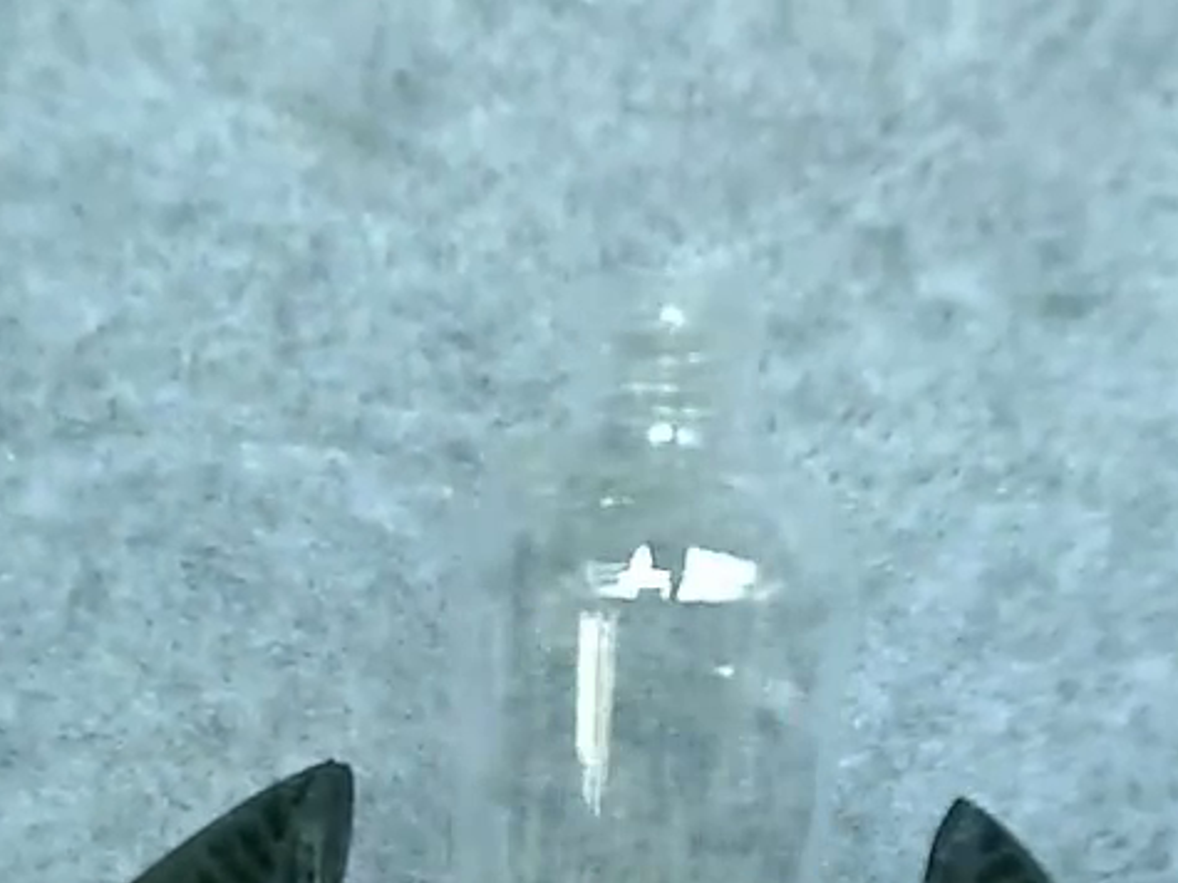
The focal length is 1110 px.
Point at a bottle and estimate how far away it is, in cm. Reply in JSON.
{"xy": [655, 618], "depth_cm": 14.0}
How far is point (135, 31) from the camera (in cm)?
11.7
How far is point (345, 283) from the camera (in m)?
0.126
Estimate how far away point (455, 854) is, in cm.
15.2
